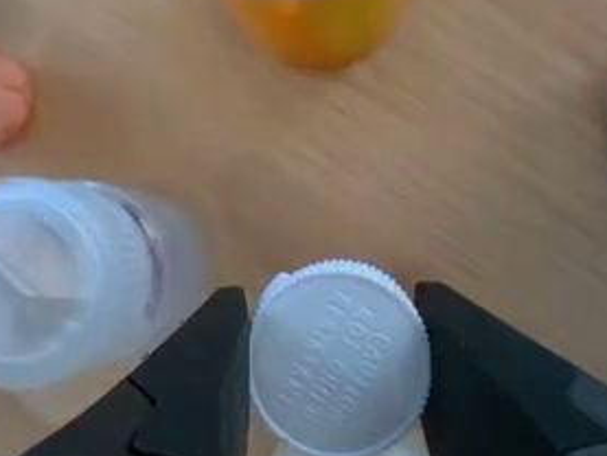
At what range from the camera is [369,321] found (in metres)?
0.095

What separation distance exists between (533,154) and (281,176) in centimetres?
5.6

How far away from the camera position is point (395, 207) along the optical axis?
16.0cm

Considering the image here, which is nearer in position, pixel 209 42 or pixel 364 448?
pixel 364 448

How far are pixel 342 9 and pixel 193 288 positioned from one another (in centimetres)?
6.8

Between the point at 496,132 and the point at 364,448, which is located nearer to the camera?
the point at 364,448

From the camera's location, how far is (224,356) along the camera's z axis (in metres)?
0.081

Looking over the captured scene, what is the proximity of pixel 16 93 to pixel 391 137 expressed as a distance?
87 millimetres

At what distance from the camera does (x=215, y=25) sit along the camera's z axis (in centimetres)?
16.2

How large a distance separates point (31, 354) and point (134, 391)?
4.2 centimetres

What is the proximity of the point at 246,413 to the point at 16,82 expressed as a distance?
107 mm

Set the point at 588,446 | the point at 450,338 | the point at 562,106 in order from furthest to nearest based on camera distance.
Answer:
the point at 562,106 > the point at 450,338 > the point at 588,446

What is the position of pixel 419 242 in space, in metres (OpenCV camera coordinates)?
(0.025, 0.003, 0.160)

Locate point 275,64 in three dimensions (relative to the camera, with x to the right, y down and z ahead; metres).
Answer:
(-0.007, -0.038, 0.162)

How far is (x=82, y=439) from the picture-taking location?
0.062 m

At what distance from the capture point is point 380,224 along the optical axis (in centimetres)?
16.0

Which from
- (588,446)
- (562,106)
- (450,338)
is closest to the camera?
(588,446)

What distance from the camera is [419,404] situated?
0.094 m

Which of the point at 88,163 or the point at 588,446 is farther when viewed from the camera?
the point at 88,163

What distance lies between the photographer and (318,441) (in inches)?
3.79

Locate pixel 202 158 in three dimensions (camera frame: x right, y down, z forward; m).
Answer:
(-0.023, -0.016, 0.162)

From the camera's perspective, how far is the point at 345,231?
0.527 feet

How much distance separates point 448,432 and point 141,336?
0.057 meters
